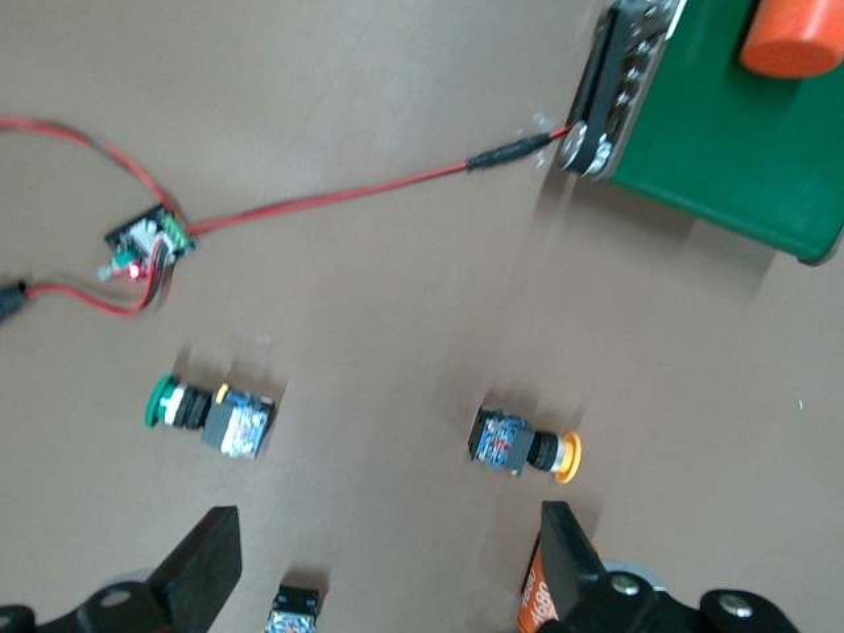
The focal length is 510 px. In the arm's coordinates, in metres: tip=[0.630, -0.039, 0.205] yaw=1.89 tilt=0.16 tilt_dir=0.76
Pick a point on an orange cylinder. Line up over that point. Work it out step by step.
Orange cylinder: at (795, 38)
Going straight down, the gripper lands at: (392, 341)
Offset right in the picture ~ 0.209 m
Offset up in the picture ~ 0.177 m
Picture right, in the arm's axes = (cos(yaw), sin(yaw)) = (cos(1.89), sin(1.89)) = (-0.314, 0.949)
Picture up, in the arm's axes = (-sin(yaw), cos(yaw)) = (-0.949, -0.314)
Move = offset right * picture right + offset up * picture up = 0.209 * (-0.314, 0.949) + 0.177 * (-0.949, -0.314) = (-0.234, 0.143) m
Goal = tip + move = (0.630, -0.039) + (-0.234, 0.143) = (0.396, 0.104) m
Length of the move = sqrt((-0.234)**2 + 0.143**2) = 0.274 m
Lined up already (within 0.02 m)? 0.274 >= 0.02, so no
